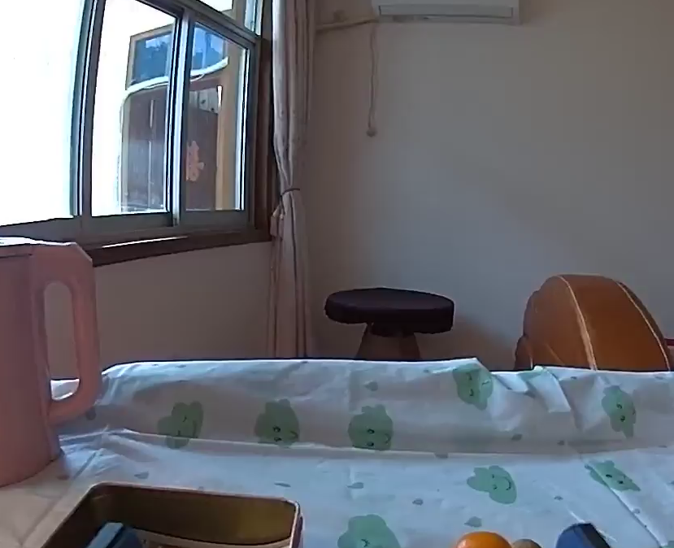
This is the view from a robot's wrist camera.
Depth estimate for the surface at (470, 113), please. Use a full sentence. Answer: Seen from the camera, the surface at (470, 113) lies at a depth of 2.50 m.
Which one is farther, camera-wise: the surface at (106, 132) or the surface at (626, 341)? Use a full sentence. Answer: Of the surface at (106, 132) and the surface at (626, 341), the one with the larger depth is the surface at (106, 132).
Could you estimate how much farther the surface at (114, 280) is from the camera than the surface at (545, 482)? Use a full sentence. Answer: The surface at (114, 280) sits deeper in the scene than the surface at (545, 482), by 1.09 m.
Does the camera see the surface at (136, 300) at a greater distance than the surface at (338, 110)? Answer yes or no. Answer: no
